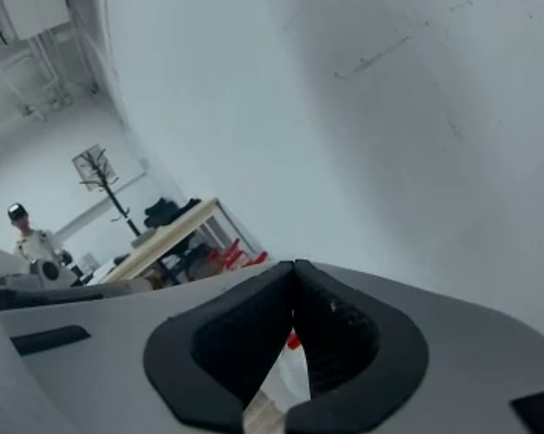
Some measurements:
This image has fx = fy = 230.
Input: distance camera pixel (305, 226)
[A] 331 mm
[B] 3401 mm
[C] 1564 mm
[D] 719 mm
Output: D
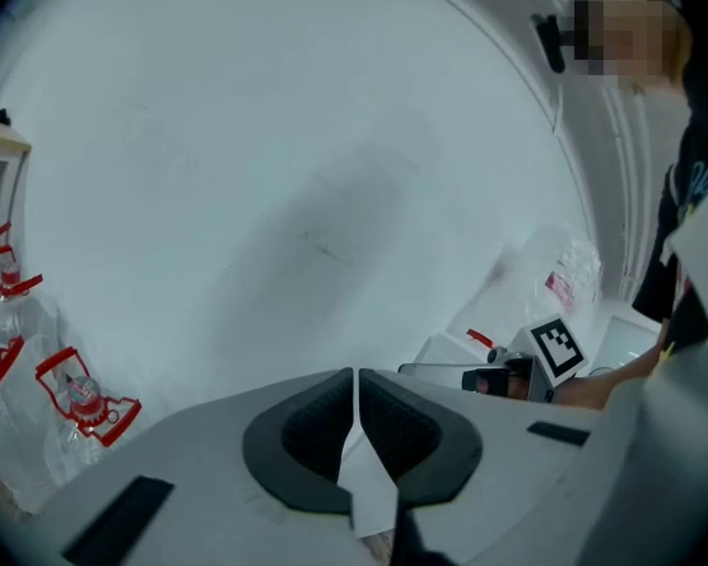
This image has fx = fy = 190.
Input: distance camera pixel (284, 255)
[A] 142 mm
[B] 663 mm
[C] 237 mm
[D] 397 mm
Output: D
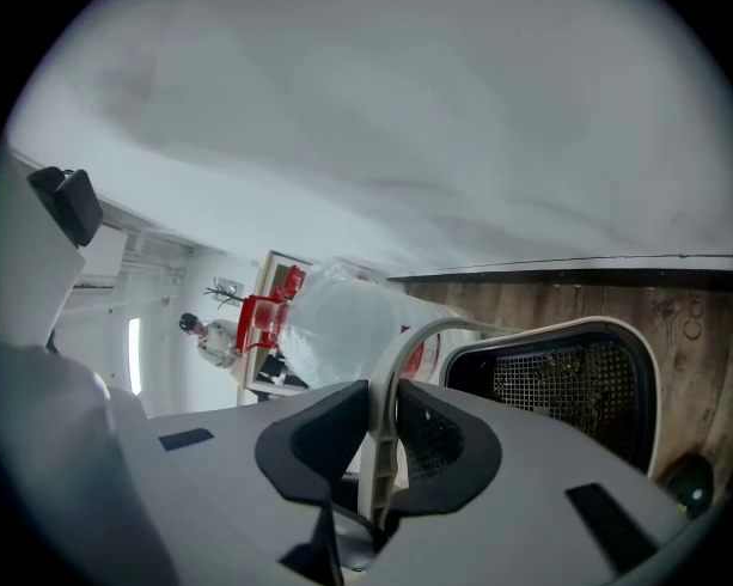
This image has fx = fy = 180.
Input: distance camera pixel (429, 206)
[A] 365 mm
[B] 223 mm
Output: B
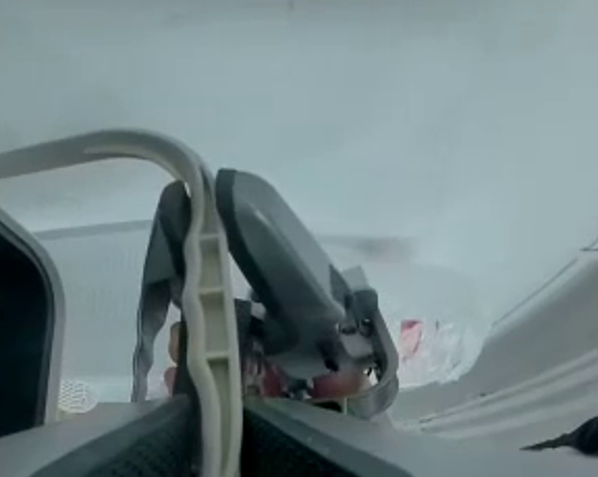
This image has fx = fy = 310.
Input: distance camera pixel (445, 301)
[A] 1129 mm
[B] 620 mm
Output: B
